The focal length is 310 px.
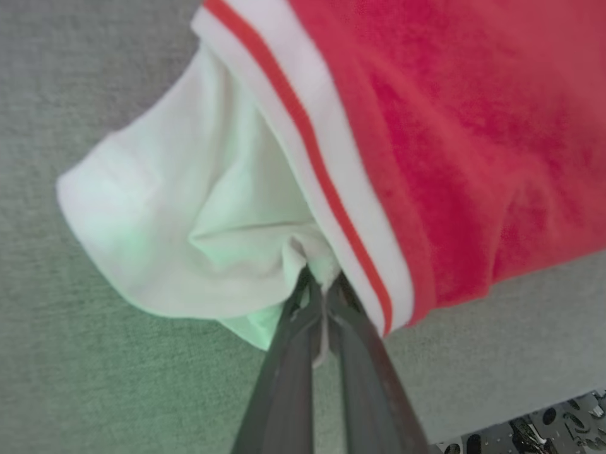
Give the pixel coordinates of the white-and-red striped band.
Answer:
(313, 157)

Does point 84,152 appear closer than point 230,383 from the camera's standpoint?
Yes

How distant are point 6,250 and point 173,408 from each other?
2.77 inches

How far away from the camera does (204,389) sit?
0.358 ft

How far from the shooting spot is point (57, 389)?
3.99 inches

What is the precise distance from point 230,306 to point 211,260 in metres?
0.01

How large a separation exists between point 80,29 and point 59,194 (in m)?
0.04

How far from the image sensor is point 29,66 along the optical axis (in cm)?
8.0

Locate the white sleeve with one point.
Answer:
(174,221)

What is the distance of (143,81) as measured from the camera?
3.32 inches

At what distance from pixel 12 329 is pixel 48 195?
43 millimetres

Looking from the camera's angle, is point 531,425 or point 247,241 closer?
point 247,241

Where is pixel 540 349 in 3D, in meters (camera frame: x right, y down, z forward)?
(0.134, 0.070, 0.166)

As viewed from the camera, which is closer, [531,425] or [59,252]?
[59,252]

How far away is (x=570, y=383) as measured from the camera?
0.602 ft

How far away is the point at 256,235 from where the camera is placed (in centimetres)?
9.6

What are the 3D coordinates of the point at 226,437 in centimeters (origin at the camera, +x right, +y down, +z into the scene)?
(-2.8, 7.6, 11.5)

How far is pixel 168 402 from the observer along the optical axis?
0.11m

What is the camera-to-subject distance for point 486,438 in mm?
404
